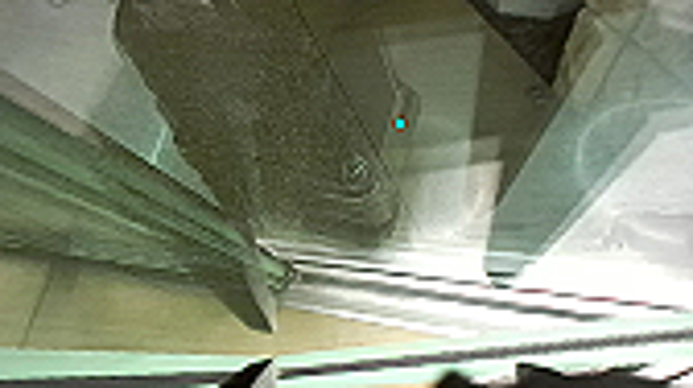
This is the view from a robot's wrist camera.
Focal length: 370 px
camera to point (637, 51) distance pls
Options: 17.1 centimeters | 139.3 centimeters | 34.4 centimeters | 69.2 centimeters
17.1 centimeters
camera to point (616, 130) distance pls
Options: 7.7 centimeters | 21.2 centimeters | 12.8 centimeters | 35.1 centimeters
21.2 centimeters
Between point (637, 51) and point (616, 130), what's the distance?
Options: 5.4 centimeters | 3.5 centimeters
5.4 centimeters
